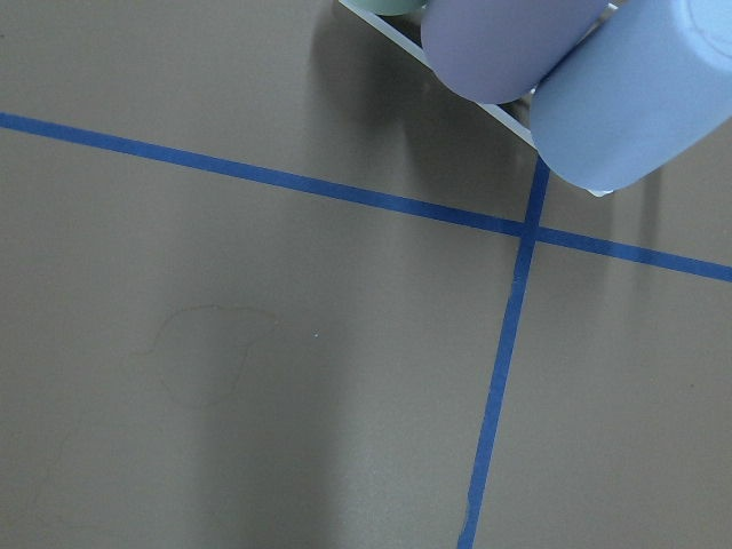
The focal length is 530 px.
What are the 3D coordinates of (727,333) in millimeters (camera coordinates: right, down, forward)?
(241, 40, 350)

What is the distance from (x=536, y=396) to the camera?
0.35 m

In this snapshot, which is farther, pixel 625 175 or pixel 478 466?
pixel 478 466

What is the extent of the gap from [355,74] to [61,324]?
256mm

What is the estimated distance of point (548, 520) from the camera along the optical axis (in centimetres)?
34.7

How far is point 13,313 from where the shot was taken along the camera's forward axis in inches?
13.75

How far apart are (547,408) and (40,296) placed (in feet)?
1.13

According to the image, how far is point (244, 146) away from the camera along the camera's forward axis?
35.0 centimetres

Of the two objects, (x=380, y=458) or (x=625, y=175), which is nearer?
(x=625, y=175)

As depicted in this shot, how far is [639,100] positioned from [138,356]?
1.052 feet

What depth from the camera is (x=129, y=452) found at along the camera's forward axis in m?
0.35

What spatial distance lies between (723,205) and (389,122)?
0.754 feet

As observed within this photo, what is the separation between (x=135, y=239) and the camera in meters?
0.35

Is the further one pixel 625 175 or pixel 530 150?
pixel 530 150

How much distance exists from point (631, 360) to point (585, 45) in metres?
0.21

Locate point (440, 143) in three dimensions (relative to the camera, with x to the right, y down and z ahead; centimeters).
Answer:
(5.0, -8.6, 35.1)

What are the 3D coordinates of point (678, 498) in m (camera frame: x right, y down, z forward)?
(0.207, 0.149, 0.347)

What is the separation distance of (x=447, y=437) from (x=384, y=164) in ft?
0.61

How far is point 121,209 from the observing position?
1.148 ft

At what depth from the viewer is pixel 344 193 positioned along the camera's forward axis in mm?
349

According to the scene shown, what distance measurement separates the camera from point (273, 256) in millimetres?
350
